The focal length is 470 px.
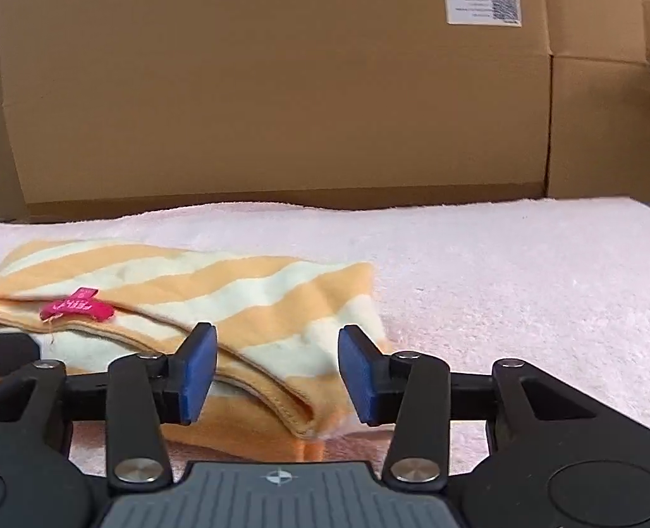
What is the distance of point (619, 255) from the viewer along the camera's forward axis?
314 mm

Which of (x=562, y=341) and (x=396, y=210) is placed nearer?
(x=562, y=341)

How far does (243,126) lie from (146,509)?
45.3 centimetres

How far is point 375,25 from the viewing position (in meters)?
0.411

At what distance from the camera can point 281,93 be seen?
0.447m

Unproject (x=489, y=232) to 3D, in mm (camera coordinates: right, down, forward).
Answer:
(143, -26, 390)

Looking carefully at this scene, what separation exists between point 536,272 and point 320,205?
0.258 m

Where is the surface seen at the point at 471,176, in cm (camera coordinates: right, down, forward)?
(15.8, -9.2, 47.9)

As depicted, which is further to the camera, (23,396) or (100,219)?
(100,219)

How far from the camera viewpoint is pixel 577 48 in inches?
16.10

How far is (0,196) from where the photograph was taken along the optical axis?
0.557 meters

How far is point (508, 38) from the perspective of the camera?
40.8 cm

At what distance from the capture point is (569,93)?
16.98 inches

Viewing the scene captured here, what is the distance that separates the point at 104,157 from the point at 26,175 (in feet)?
0.420

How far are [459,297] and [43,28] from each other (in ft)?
1.719

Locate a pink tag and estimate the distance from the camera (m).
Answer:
(78, 307), 0.160 m

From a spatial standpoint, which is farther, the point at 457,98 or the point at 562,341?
the point at 457,98

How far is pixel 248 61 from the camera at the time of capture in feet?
1.421

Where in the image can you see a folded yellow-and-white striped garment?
[213,288]
